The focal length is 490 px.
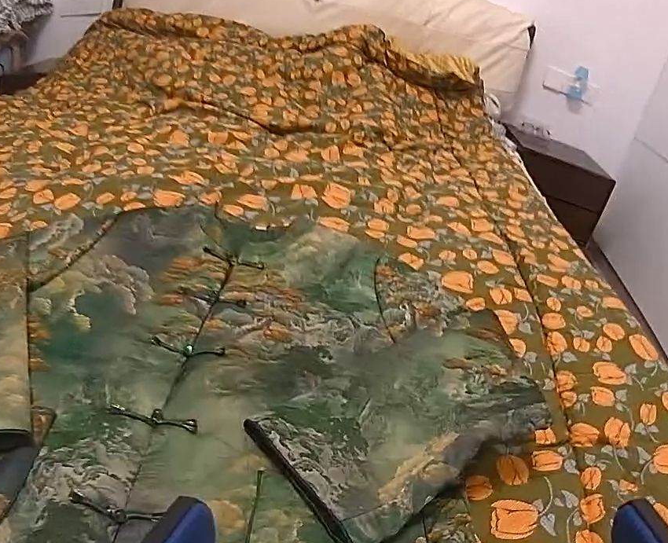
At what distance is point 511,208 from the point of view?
1028 millimetres

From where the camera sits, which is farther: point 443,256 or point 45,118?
point 45,118

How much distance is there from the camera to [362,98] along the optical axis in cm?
145.1

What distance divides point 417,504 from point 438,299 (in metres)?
0.312

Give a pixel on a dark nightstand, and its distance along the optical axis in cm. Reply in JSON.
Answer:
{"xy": [567, 184], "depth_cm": 171.7}

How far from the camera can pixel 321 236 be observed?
2.251ft

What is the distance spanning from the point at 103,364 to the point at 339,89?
1.282 meters

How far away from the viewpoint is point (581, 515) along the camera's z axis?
1.260 feet

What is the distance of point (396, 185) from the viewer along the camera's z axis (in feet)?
3.243

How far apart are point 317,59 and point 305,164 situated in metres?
0.726

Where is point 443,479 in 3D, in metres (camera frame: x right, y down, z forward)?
(0.084, 0.163, 0.348)

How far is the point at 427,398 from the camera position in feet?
1.416

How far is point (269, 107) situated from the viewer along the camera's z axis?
1357 mm

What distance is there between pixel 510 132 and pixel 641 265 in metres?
0.771

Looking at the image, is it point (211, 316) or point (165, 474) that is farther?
point (211, 316)

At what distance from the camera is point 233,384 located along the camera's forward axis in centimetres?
43.9

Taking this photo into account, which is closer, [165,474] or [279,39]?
[165,474]

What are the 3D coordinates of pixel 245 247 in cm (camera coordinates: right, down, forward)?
(-12.1, -3.4, 65.3)
